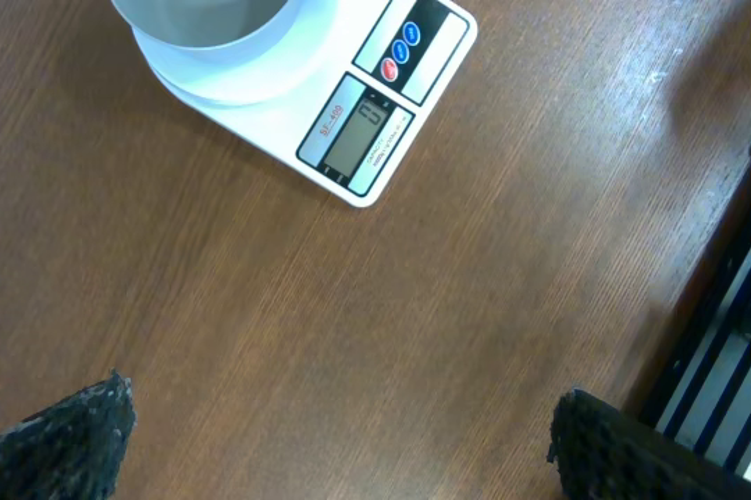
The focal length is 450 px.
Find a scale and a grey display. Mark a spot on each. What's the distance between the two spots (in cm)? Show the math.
Scale: at (328, 99), depth ≈ 30.3 cm
Grey display: at (369, 117), depth ≈ 30.4 cm
Difference across the image ≈ 3.0 cm
Depth difference = 30.4 − 30.3 = 0.1 cm
Straight-line distance = √(difference across the image² + depth difference²) = √(3.0² + 0.1²) = 3.0 cm
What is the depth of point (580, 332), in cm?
30.8
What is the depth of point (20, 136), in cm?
33.9
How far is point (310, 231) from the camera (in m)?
0.32
